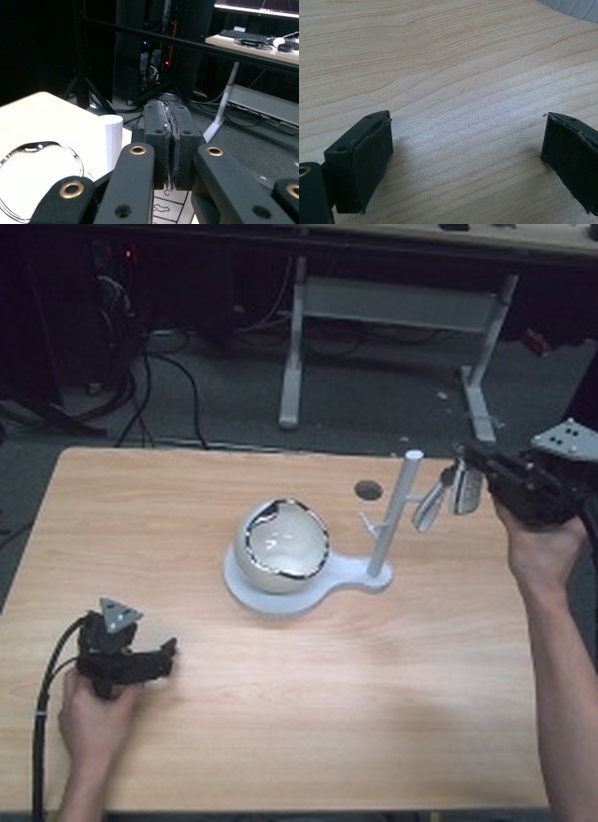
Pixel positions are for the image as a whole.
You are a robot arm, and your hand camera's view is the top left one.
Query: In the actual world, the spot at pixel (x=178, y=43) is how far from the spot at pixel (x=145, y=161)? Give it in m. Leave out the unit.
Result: 1.039
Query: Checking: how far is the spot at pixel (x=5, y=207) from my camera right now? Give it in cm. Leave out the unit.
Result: 26.6
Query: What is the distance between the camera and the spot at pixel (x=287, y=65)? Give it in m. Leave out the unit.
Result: 0.826
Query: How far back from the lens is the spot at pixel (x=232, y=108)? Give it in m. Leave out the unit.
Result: 1.972
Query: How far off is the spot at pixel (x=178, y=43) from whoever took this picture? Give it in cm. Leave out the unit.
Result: 103.0
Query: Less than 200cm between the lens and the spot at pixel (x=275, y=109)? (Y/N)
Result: Y
